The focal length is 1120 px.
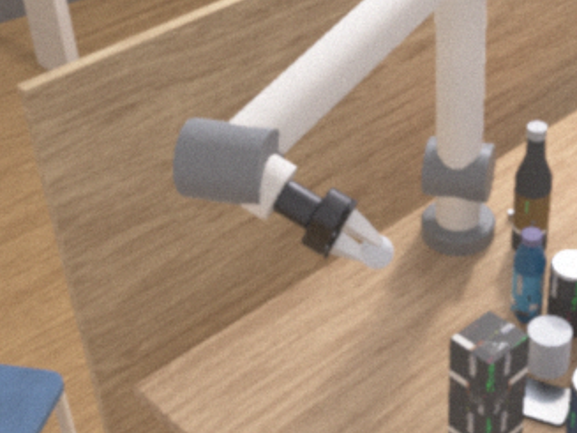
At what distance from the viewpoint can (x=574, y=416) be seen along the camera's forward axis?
1439mm

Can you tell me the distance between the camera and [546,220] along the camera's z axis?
1766 mm

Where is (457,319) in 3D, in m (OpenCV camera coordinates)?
(0.258, 0.156, 1.696)

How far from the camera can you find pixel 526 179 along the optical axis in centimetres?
171.9

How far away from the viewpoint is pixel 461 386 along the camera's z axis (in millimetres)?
1417

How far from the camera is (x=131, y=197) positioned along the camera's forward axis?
161.3 centimetres

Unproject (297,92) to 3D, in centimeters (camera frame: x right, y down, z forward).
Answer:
(1.1, -14.8, 134.0)

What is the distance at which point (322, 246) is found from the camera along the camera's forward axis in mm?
1307

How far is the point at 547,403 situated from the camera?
153.4cm

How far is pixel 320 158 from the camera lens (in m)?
1.85

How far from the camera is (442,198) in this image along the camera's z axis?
5.876 ft
